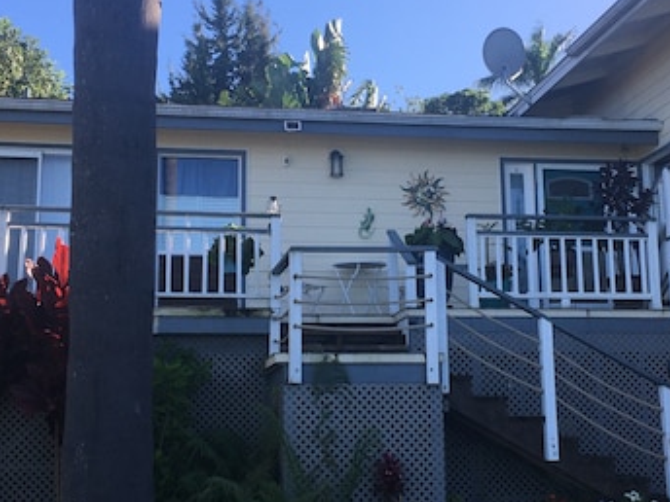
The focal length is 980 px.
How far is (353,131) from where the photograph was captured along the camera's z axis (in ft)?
40.3

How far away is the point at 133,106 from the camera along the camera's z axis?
3268 mm

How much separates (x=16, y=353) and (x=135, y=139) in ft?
17.9

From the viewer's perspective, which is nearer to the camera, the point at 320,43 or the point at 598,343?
the point at 598,343

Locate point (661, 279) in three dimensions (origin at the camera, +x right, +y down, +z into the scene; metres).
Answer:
(3.59, 0.31, 10.72)

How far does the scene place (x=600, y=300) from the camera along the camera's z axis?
1058 centimetres

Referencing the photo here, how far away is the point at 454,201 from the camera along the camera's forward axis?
1274 centimetres

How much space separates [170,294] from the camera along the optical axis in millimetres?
9415

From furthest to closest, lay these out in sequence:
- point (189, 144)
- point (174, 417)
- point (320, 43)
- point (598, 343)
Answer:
point (320, 43), point (189, 144), point (598, 343), point (174, 417)

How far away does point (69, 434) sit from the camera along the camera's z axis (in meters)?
3.06

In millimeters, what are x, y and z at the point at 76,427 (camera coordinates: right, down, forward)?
(-786, 537, 3034)

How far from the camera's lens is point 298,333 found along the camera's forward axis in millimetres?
8170

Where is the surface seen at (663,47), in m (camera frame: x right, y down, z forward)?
(4.37, -2.71, 12.93)

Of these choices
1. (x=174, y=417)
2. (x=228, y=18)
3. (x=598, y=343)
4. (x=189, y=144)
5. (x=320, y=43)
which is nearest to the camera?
(x=174, y=417)

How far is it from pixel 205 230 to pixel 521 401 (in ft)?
11.6

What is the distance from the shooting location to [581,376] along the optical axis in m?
10.0

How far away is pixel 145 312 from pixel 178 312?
6.17m

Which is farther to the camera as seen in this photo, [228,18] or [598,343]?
[228,18]

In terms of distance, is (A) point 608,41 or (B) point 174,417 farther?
(A) point 608,41

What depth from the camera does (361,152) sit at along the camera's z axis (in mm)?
12648

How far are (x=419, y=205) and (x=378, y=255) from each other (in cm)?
99

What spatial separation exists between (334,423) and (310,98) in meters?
23.8

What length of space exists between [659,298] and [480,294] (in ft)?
6.63
